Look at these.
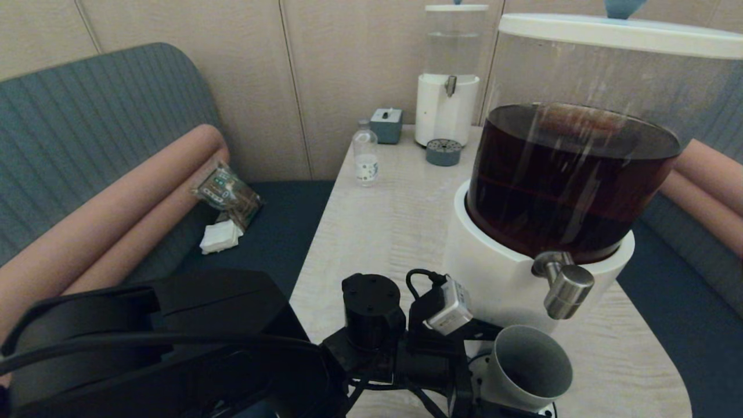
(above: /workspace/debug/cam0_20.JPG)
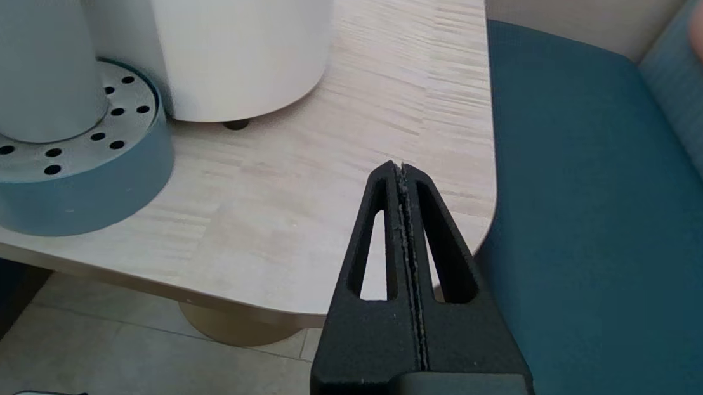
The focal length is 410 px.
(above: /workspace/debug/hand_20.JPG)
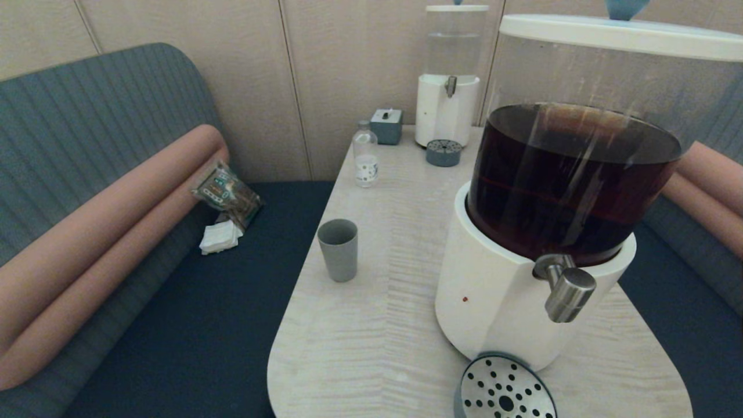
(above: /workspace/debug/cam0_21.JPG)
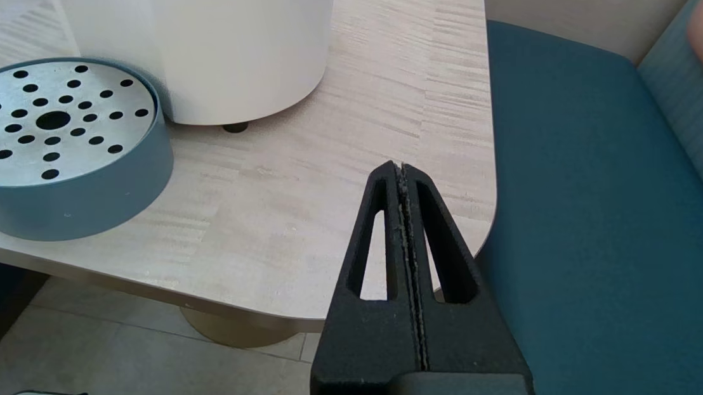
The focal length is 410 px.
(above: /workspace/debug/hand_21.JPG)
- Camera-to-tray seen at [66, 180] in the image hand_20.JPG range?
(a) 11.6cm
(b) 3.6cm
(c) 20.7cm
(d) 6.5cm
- (c) 20.7cm
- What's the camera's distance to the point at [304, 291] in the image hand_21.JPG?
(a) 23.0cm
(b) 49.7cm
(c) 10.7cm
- (a) 23.0cm
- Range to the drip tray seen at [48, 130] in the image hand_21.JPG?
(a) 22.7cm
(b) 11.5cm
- (a) 22.7cm
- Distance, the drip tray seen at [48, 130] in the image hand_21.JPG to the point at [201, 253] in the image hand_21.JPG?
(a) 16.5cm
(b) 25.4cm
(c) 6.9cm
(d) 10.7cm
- (d) 10.7cm
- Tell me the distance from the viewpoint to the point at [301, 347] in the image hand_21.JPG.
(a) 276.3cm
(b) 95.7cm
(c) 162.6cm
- (b) 95.7cm
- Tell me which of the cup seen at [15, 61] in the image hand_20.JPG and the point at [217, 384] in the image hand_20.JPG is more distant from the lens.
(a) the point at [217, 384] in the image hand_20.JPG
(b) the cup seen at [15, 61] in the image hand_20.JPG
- (a) the point at [217, 384] in the image hand_20.JPG
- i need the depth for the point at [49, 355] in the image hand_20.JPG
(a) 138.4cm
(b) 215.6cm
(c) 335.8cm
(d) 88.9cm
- (d) 88.9cm
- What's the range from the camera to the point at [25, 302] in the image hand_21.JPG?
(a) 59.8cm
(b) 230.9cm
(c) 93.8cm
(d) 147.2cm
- (c) 93.8cm
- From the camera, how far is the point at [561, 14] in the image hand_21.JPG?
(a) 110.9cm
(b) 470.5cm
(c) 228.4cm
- (a) 110.9cm
